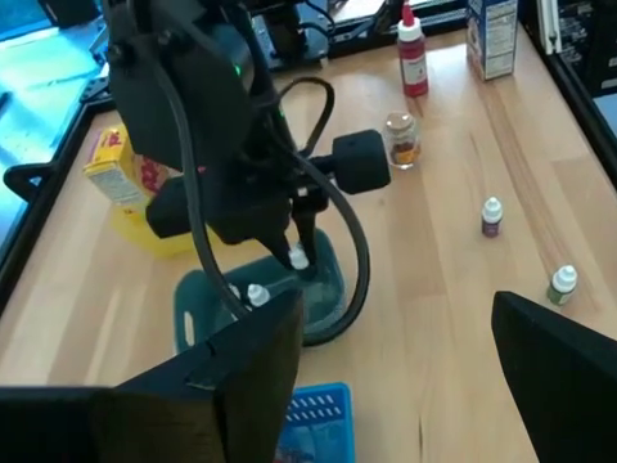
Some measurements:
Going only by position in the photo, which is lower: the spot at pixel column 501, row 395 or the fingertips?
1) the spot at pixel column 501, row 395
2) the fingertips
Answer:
1
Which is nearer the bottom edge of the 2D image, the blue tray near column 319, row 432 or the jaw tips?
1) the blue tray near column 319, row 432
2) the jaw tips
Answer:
1
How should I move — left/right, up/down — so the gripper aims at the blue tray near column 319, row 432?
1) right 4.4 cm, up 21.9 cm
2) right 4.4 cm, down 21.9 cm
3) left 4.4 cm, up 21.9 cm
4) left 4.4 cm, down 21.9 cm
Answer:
4
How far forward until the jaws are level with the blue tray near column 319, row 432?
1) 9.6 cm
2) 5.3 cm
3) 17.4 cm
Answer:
3
